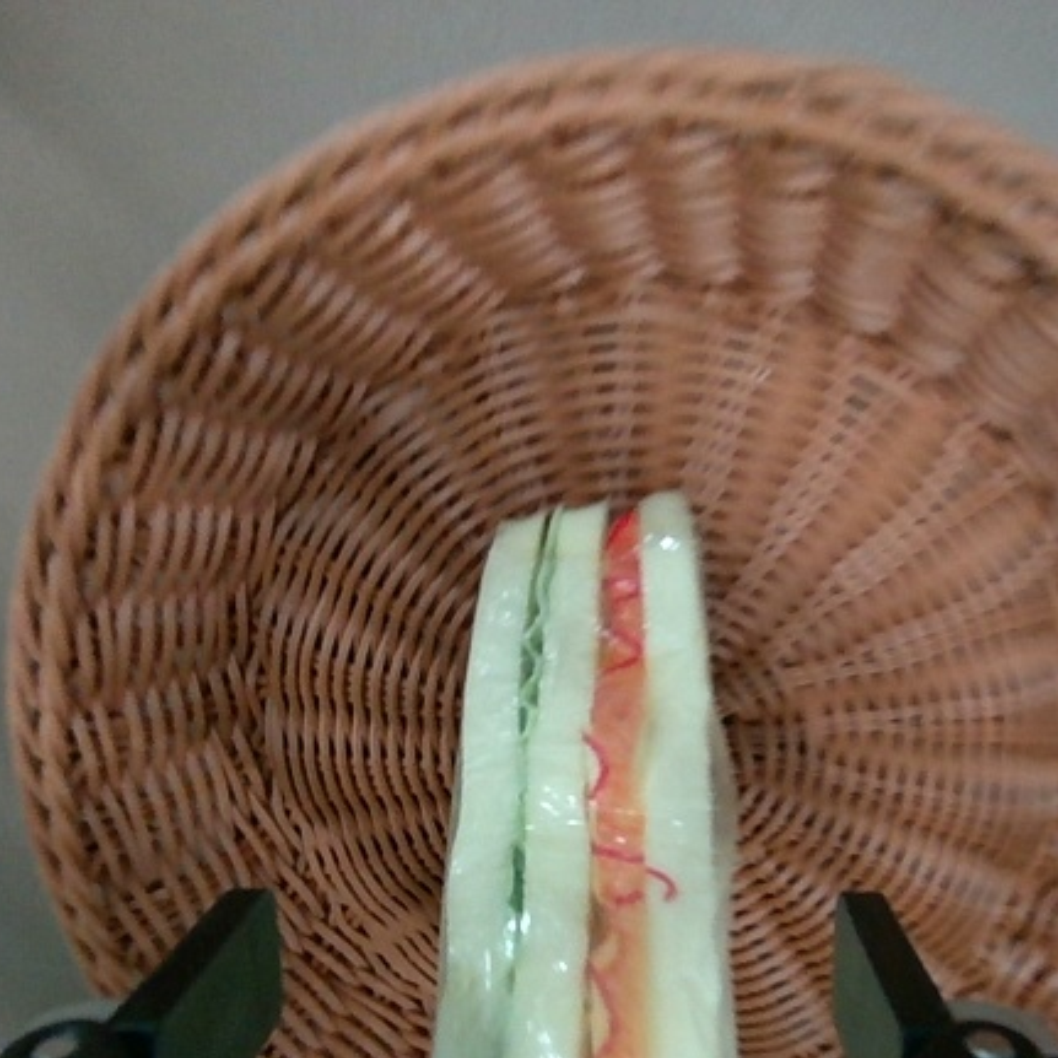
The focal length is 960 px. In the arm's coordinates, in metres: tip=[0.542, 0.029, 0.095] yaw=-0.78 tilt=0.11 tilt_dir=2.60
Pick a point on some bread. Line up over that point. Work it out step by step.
Bread: at (551, 958)
Spot straight below the gripper: (572, 884)
Offset right in the image ≈ -0.002 m
Offset up in the image ≈ -0.011 m
Image right, in the arm's axes = (cos(yaw), sin(yaw)) = (cos(-0.78), sin(-0.78)) = (0.711, -0.703)
Image up, in the arm's axes = (-sin(yaw), cos(yaw)) = (0.703, 0.711)
Move = offset right × image right + offset up × image up = -0.002 × (0.711, -0.703) + (-0.011) × (0.703, 0.711) = (-0.009, -0.006) m
New position = tip + move = (0.542, 0.029) + (-0.009, -0.006) = (0.533, 0.023) m
Distance to move = √((-0.009)² + (-0.006)²) = 0.011 m
Lined up to begin with (within 0.02 m)? 0.011 < 0.02, so yes
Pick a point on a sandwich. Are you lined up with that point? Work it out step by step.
Sandwich: at (592, 811)
Spot straight below the gripper: (572, 884)
Offset right in the image ≈ 0.004 m
Offset up in the image ≈ 0.011 m
Image right, in the arm's axes = (cos(yaw), sin(yaw)) = (cos(-0.78), sin(-0.78)) = (0.711, -0.703)
Image up, in the arm's axes = (-sin(yaw), cos(yaw)) = (0.703, 0.711)
Move = offset right × image right + offset up × image up = 0.004 × (0.711, -0.703) + 0.011 × (0.703, 0.711) = (0.011, 0.005) m
New position = tip + move = (0.542, 0.029) + (0.011, 0.005) = (0.553, 0.034) m
Distance to move = √(0.011² + 0.005²) = 0.012 m
Lined up (within 0.02 m)? 0.012 < 0.02, so yes
